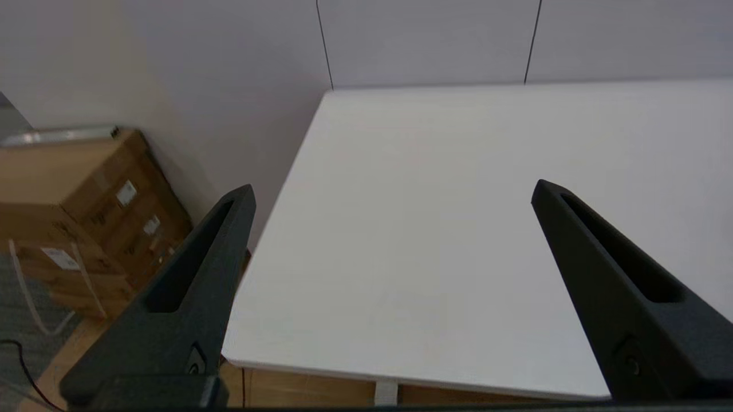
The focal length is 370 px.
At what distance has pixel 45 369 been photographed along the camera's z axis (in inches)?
48.18

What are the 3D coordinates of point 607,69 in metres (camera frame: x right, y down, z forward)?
(0.445, -0.268, 0.693)

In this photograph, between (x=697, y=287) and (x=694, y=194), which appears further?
(x=694, y=194)

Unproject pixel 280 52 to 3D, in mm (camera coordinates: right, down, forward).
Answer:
(-192, -333, 775)

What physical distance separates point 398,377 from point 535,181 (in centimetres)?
34.6

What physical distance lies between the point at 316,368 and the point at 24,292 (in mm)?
1617

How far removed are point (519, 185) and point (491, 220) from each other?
82 mm

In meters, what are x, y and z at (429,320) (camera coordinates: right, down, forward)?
(0.063, 0.121, 0.405)

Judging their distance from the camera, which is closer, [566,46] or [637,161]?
[637,161]

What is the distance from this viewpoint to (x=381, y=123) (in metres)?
0.69

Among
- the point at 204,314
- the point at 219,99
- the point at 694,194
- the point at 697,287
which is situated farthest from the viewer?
the point at 219,99

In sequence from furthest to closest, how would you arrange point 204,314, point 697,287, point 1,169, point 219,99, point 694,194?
point 1,169 → point 219,99 → point 694,194 → point 697,287 → point 204,314

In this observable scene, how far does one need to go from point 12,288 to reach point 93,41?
3.954 ft

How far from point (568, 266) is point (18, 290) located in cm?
200.3

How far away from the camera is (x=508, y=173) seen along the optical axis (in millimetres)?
559

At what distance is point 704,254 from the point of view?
0.43 metres

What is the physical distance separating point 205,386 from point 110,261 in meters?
1.20

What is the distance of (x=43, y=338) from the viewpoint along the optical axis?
1.30m

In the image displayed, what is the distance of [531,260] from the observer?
1.469ft

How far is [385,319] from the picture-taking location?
41.2cm

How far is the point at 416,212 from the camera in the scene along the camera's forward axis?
20.46 inches

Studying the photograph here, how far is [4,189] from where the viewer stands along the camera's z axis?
0.93 metres

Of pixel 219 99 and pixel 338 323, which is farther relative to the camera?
pixel 219 99
